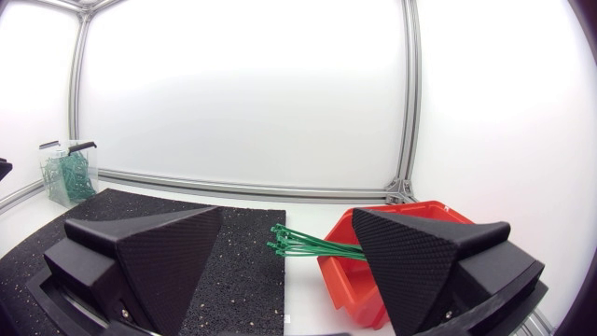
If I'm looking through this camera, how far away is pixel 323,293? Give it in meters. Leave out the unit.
0.272

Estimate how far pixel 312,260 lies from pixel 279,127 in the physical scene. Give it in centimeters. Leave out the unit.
38.7

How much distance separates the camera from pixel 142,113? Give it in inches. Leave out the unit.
23.5

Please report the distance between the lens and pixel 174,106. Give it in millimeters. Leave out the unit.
595

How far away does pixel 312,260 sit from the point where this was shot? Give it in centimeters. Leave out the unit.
35.1

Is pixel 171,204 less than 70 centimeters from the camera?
Yes

